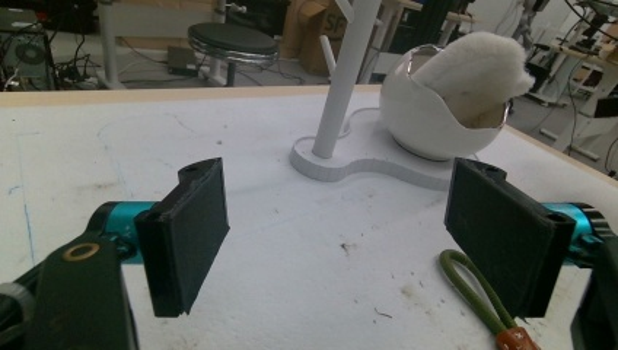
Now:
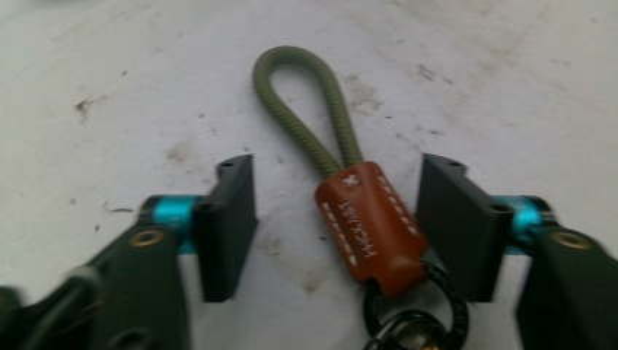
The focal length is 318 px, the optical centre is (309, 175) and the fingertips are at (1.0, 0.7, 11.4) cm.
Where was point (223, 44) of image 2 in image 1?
[411, 235]
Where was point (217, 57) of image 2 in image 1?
[410, 242]
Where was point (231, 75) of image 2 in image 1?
[421, 255]
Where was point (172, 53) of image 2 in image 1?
[385, 231]
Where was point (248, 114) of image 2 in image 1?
[438, 281]
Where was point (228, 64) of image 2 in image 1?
[417, 248]
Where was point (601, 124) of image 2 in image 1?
out of view
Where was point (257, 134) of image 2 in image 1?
[446, 294]
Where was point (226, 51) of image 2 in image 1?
[414, 240]
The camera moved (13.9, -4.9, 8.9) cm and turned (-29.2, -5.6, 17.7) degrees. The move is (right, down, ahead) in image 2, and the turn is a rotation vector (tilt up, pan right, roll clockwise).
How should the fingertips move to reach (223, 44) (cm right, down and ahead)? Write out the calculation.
In image 1: (411, 235)
Lens distortion: small
Without the rotation = (411, 235) rotated by (29.2, 5.6, -17.7) degrees = (443, 26)
Parallax in x = 443 - 223 = 220 px
Pixels from centre = 443 - 309 = 134 px
Depth = (focal length * move right - pixels from centre * move ahead) / parallax = (318 * 13.9 - 134 * 8.9) / 220 = (4420.2 - 1192.6) / 220 = 3227.6 / 220 = 14.7 cm
Right of the camera = (x - centre x) * depth / focal length = (223 - 309) * 14.7 / 318 = -4.0 cm
Down from the camera = (y - centre y) * depth / focal length = (44 - 175) * 14.7 / 318 = -6.1 cm
Offset = (right, down, depth) - fingertips = (-4.0, -6.1, 14.7) - (1.0, 0.7, 11.4) = (-5.0, -6.8, 3.3) cm
If I closed now, would that point be between the fingertips? no
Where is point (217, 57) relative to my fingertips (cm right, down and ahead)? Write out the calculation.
In image 1: (410, 242)
Lens distortion: small
Without the rotation = (410, 242) rotated by (29.2, 5.6, -17.7) degrees = (442, 34)
Parallax in x = 442 - 217 = 225 px
Pixels from centre = 442 - 309 = 133 px
Depth = (focal length * move right - pixels from centre * move ahead) / parallax = (318 * 13.9 - 133 * 8.9) / 225 = (4420.2 - 1183.7) / 225 = 3236.5 / 225 = 14.4 cm
Right of the camera = (x - centre x) * depth / focal length = (217 - 309) * 14.4 / 318 = -4.2 cm
Down from the camera = (y - centre y) * depth / focal length = (57 - 175) * 14.4 / 318 = -5.3 cm
Offset = (right, down, depth) - fingertips = (-4.2, -5.3, 14.4) - (1.0, 0.7, 11.4) = (-5.2, -6.0, 3.0) cm
If I closed now, would that point be between the fingertips? no
